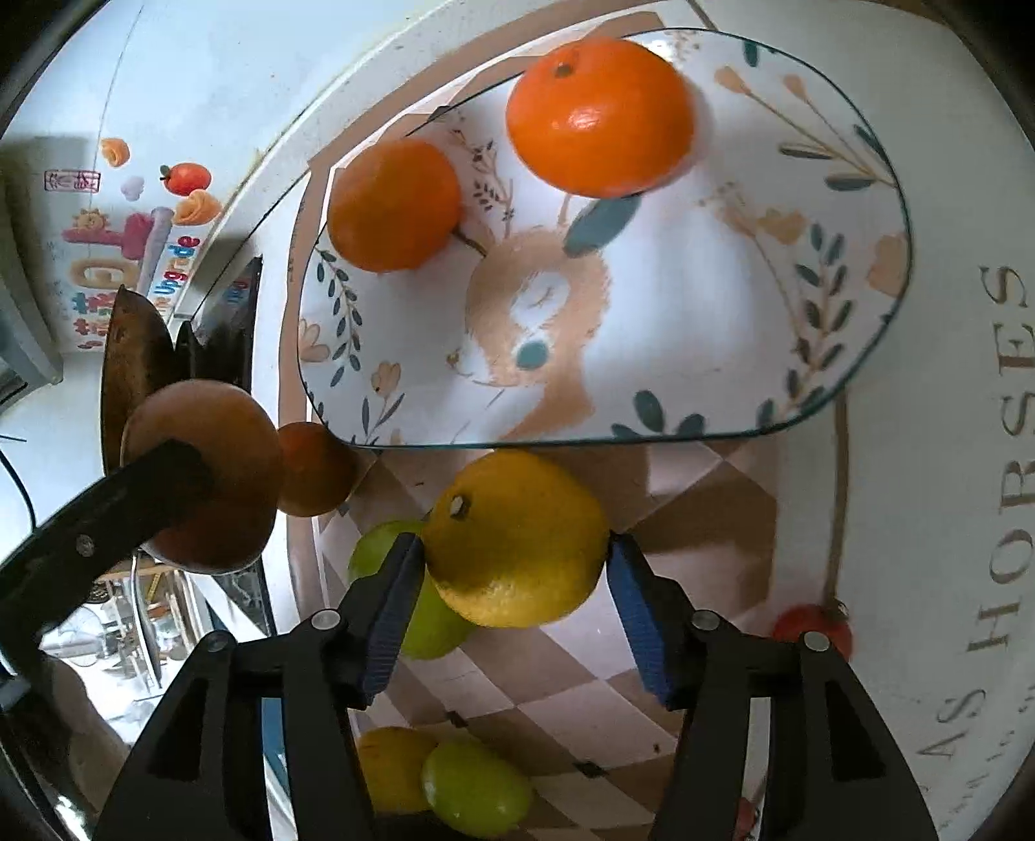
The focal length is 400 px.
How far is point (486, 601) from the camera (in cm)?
9.7
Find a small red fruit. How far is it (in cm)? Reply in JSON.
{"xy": [806, 617], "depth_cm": 8.4}
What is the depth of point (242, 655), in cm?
6.0
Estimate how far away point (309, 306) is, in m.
0.20
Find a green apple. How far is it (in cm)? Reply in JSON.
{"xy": [436, 629], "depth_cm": 13.3}
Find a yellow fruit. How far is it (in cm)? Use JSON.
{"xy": [515, 538], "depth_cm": 9.5}
